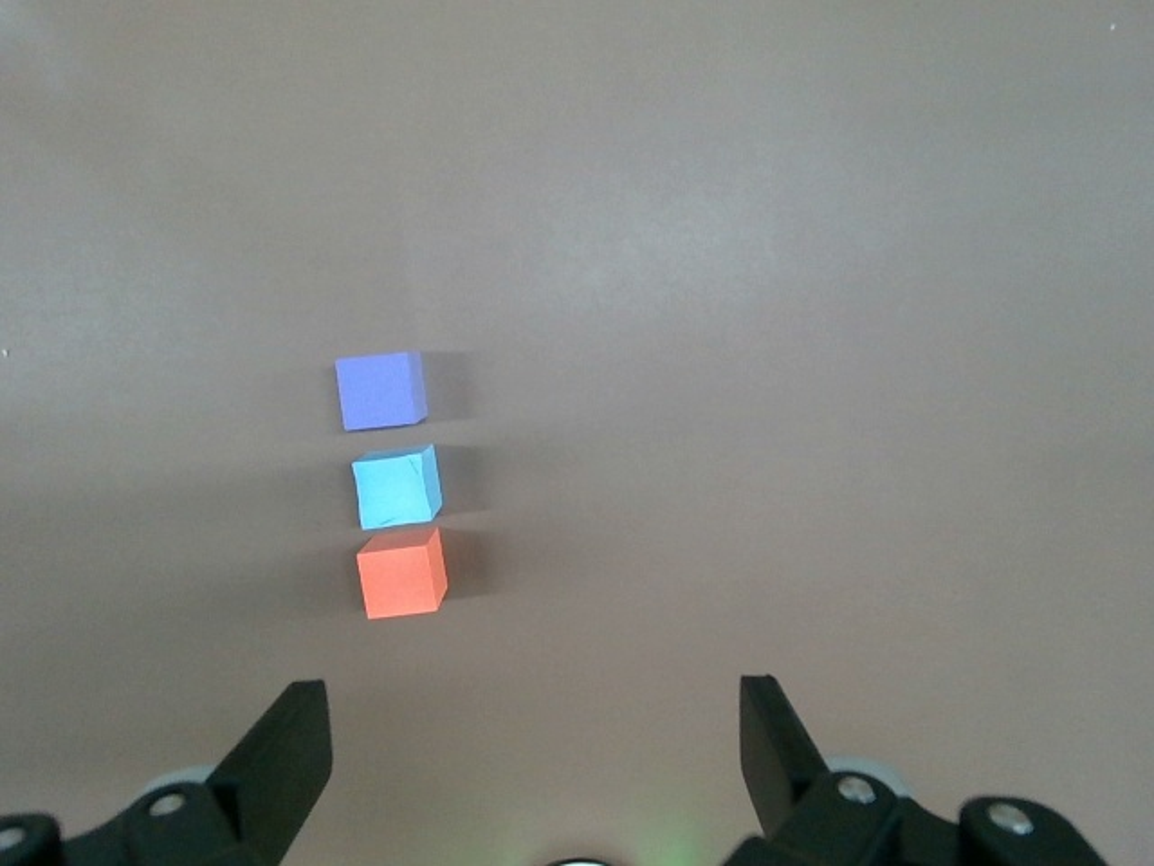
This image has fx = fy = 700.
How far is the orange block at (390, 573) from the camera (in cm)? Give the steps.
Actual span ~ 7.1 cm
Edges: (361, 578), (443, 566)
Span in the image = sqrt((443 - 361)**2 + (578 - 566)**2) = 83 px
Depth = focal length * actual span / span in the image = 700 * 7.1 / 83 = 59.9 cm
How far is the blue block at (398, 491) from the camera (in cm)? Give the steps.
Actual span ~ 6.3 cm
Edges: (393, 451), (403, 524)
Span in the image = sqrt((403 - 393)**2 + (524 - 451)**2) = 74 px
Depth = focal length * actual span / span in the image = 700 * 6.3 / 74 = 59.6 cm
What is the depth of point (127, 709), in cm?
68.0
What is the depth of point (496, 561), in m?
0.67
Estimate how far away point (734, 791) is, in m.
0.71
